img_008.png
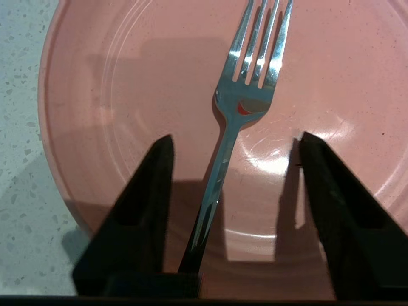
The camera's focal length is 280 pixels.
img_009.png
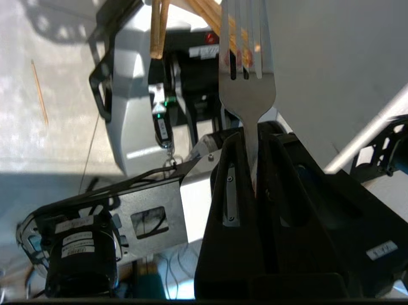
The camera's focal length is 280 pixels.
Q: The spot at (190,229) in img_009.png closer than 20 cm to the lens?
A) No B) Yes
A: A)
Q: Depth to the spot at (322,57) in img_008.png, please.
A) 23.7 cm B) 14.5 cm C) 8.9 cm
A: B)
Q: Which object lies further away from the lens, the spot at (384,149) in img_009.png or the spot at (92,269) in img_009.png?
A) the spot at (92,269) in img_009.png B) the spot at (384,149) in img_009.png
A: B)
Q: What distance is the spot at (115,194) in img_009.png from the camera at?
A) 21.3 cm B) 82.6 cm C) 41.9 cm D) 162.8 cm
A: C)
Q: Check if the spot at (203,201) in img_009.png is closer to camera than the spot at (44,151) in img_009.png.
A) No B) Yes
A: B)
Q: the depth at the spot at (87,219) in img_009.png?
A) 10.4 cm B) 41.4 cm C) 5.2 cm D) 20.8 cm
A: B)
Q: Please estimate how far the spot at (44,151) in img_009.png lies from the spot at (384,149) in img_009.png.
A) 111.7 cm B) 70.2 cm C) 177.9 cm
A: A)
